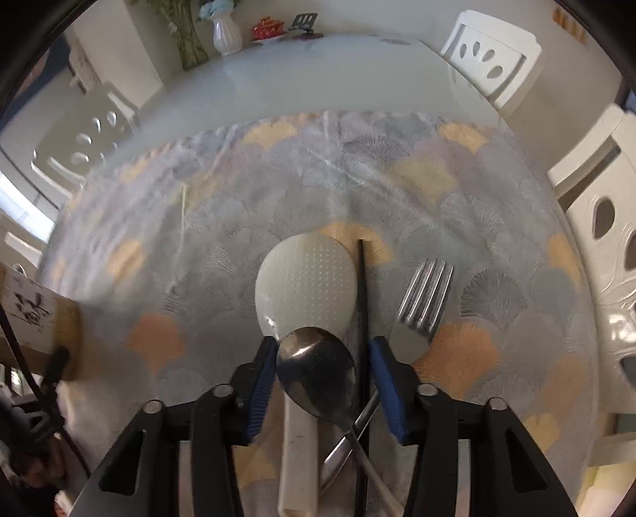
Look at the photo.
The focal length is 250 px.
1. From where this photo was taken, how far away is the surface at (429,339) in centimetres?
approximately 13 centimeters
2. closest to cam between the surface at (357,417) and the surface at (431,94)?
the surface at (357,417)
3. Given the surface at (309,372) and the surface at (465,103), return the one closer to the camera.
the surface at (309,372)
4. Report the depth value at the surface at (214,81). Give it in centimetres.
approximately 36 centimeters
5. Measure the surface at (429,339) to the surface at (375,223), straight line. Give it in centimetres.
approximately 8 centimeters
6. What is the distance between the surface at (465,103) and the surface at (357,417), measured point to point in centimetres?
approximately 40 centimeters
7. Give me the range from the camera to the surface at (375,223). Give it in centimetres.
approximately 16 centimeters
